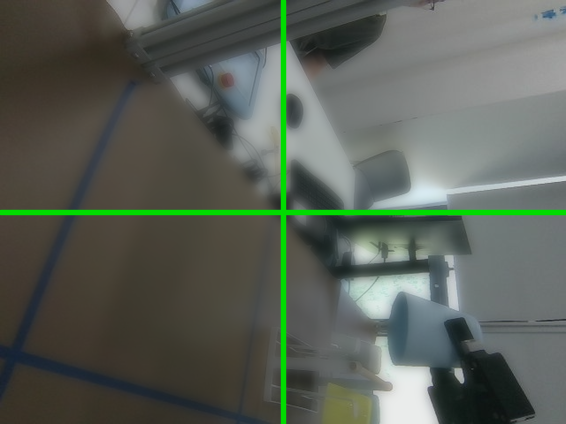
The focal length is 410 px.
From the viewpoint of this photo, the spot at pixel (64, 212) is 42.7 cm away.
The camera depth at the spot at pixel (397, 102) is 235.6 cm.
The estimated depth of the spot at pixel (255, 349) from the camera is 73.1 cm.
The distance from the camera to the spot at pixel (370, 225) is 106.1 cm.
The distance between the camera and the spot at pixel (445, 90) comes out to 225.6 cm.
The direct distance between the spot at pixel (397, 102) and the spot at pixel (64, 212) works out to 221.4 cm.
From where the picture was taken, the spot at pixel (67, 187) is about 43.4 cm away.
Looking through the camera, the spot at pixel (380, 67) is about 246.2 cm away.
